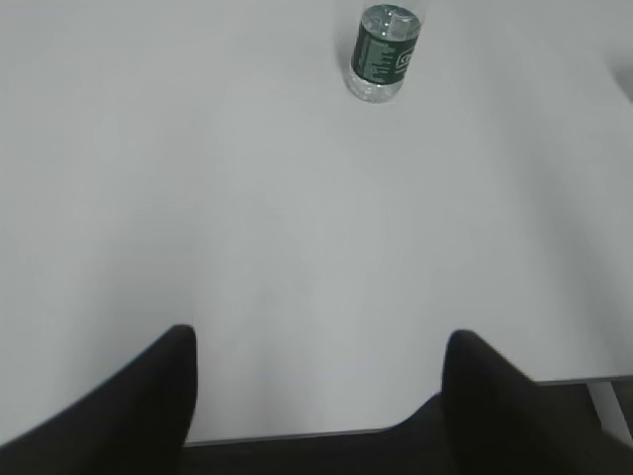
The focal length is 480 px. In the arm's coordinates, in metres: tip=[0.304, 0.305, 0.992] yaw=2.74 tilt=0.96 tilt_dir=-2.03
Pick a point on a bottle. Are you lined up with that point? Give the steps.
Bottle: pixel (384, 51)
Where the gripper would land, going straight down: (292, 471)
Error right in the picture ≈ 0.073 m
Error up in the picture ≈ 0.349 m
Picture right, in the arm's axes = (cos(yaw), sin(yaw)) = (cos(2.74), sin(2.74)) = (-0.920, 0.391)
Picture up, in the arm's axes = (-sin(yaw), cos(yaw)) = (-0.391, -0.920)
Move = error right × picture right + error up × picture up = 0.073 × (-0.920, 0.391) + 0.349 × (-0.391, -0.920) = (-0.204, -0.293) m
Goal = tip + move = (0.304, 0.305) + (-0.204, -0.293) = (0.100, 0.012) m
Length of the move = √((-0.204)² + (-0.293)²) = 0.357 m
Lined up (within 0.02 m)? 0.357 ≥ 0.02, so no
